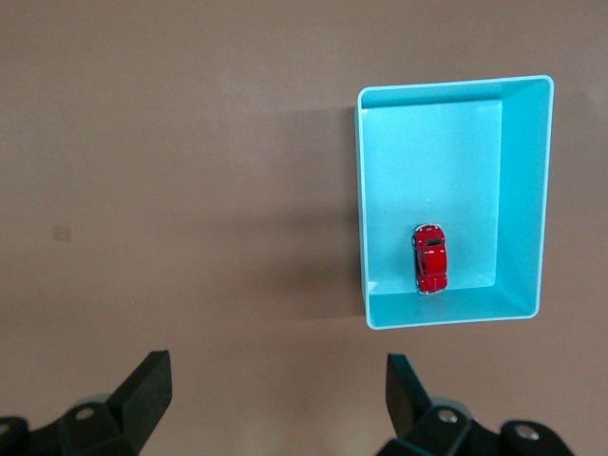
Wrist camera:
<question>Panning which way, left or right, would carry the blue box at (452, 154) out of view before it ever reaches the centre?</question>
<answer>left</answer>
<question>Turned upside down by a half turn, would the image show the toy in its left half?</question>
<answer>yes</answer>
